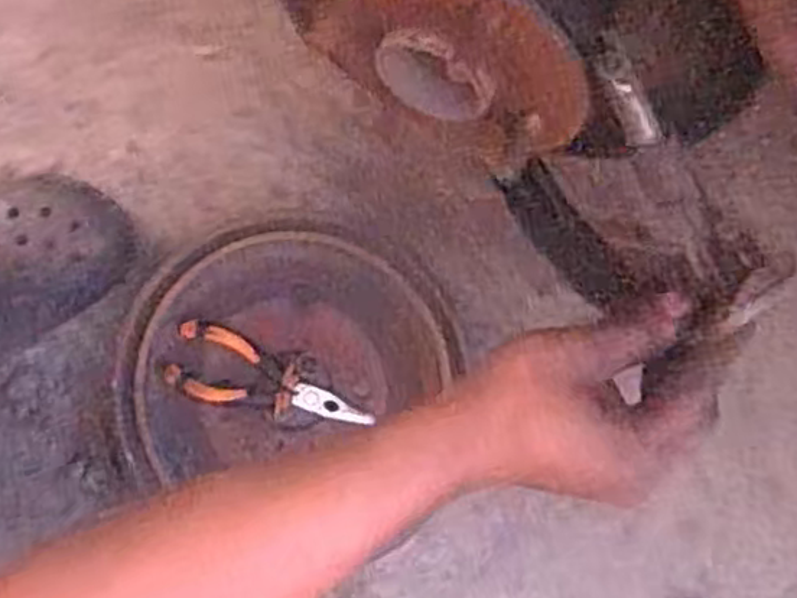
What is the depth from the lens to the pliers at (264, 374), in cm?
68.0
